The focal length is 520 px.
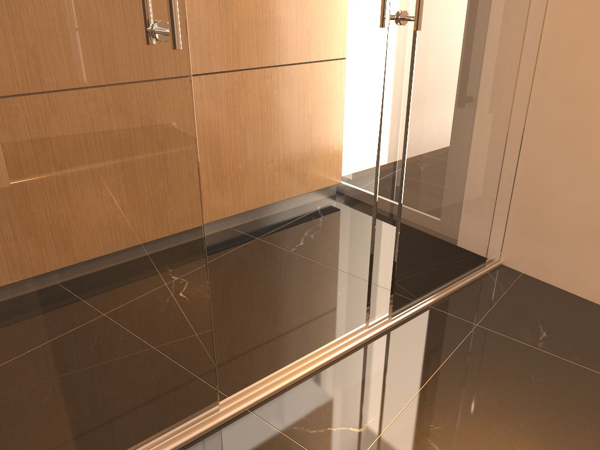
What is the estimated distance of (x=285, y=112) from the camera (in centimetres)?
310

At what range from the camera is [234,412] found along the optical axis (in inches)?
70.2

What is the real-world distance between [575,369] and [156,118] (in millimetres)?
1798

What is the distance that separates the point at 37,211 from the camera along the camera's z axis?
46.7 inches

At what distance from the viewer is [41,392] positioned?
4.40ft

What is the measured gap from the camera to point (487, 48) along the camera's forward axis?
206 cm

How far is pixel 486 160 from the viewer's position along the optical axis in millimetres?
2335

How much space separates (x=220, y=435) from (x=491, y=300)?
1.42 metres

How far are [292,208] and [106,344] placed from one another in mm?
2136

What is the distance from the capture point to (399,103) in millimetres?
1871

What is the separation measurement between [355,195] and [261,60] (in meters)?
1.18

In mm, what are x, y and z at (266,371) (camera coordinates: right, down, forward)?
(-127, 565, 2000)

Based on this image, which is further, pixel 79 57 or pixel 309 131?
pixel 309 131

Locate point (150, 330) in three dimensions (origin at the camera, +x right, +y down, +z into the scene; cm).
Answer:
(-43, 30, 150)

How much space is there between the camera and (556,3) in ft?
7.27

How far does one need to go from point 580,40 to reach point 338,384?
1.74 meters

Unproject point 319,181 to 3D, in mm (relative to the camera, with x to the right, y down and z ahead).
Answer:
(131, -291, 3467)

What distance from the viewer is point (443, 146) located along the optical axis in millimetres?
2087

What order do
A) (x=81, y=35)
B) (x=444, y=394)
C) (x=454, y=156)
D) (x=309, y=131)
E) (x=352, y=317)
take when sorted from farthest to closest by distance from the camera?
(x=309, y=131) → (x=352, y=317) → (x=454, y=156) → (x=444, y=394) → (x=81, y=35)

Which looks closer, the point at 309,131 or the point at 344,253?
the point at 344,253

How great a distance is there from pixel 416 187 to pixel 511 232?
0.90 meters

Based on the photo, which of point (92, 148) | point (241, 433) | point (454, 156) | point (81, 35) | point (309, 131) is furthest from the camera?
point (309, 131)

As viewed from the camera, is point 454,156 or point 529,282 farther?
point 529,282
